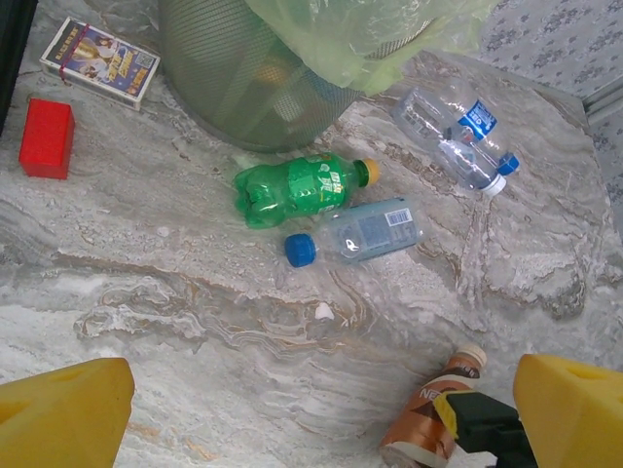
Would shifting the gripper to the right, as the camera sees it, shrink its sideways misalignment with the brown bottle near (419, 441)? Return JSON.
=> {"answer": "yes"}
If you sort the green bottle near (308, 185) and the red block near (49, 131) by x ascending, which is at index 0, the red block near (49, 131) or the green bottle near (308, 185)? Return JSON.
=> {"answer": "the red block"}
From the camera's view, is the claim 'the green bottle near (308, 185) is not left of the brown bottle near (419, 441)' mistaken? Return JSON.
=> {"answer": "yes"}
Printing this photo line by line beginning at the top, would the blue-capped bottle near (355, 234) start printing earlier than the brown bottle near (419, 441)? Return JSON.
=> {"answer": "yes"}
